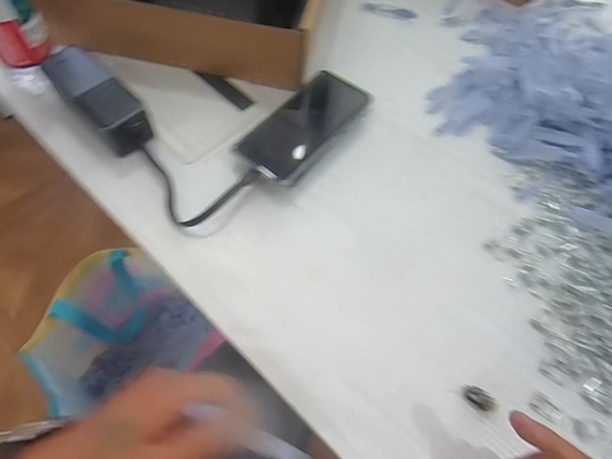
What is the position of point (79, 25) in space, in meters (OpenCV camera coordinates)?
(-0.257, -0.231, 0.440)

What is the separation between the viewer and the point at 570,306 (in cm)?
37.9

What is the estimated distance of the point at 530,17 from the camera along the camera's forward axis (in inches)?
22.49

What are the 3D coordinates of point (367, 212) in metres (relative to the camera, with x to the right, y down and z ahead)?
(0.064, -0.017, 0.412)

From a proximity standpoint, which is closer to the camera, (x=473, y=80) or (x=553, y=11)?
(x=473, y=80)

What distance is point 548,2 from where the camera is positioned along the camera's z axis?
58.3cm

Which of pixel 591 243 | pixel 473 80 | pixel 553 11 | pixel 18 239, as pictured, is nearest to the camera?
pixel 591 243

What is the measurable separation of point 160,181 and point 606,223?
0.465 meters

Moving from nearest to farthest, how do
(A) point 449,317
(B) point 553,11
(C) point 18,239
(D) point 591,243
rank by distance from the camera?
(A) point 449,317
(D) point 591,243
(B) point 553,11
(C) point 18,239

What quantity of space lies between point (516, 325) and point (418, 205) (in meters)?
0.146

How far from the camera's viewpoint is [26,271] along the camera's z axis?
1072 mm

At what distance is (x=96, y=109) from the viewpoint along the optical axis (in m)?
0.387

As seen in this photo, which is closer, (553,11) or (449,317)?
(449,317)

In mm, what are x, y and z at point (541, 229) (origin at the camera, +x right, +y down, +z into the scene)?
(245, 0, 419)

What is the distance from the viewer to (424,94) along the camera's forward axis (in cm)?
50.4

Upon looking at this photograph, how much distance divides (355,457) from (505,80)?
44.7 centimetres

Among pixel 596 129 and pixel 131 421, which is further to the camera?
pixel 596 129

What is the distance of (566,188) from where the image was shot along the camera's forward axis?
0.439 meters

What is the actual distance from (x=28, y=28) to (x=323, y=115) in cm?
32.2

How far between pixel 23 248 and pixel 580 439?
1280 millimetres

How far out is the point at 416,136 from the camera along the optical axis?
46.4 centimetres

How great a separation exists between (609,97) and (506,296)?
25.2cm

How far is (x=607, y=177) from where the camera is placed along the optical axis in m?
0.424
